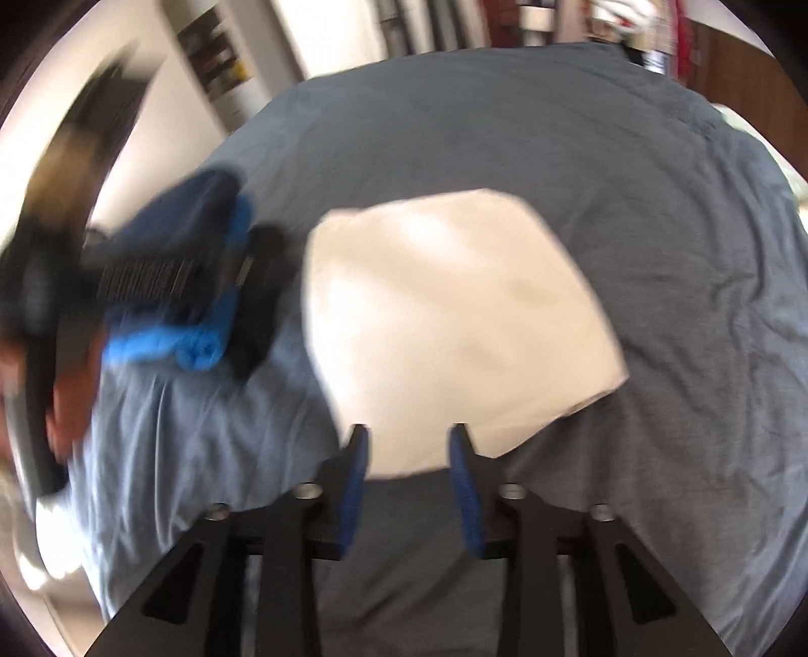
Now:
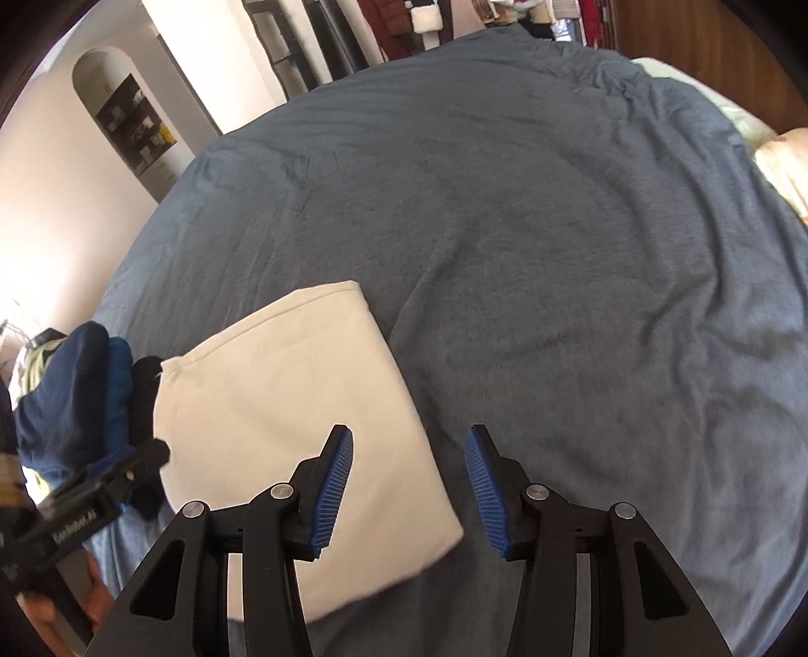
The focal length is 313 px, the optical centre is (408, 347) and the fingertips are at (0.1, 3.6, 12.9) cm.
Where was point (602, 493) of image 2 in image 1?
[695, 380]
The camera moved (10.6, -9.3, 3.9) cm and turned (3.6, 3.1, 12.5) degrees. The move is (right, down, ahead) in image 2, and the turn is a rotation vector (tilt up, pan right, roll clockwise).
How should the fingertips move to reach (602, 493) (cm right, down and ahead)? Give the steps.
Same point in image 1: (695, 380)
Lens distortion: too large to triangulate
Depth ≈ 13.6 cm
Right of the camera ≈ 10.8 cm
Down from the camera ≈ 8.1 cm
From the fingertips = (right, down, depth) − fingertips = (10.8, 8.1, 13.6) − (0.1, 3.6, 12.9) = (10.7, 4.5, 0.7) cm
If I closed now, would that point be between the fingertips? no
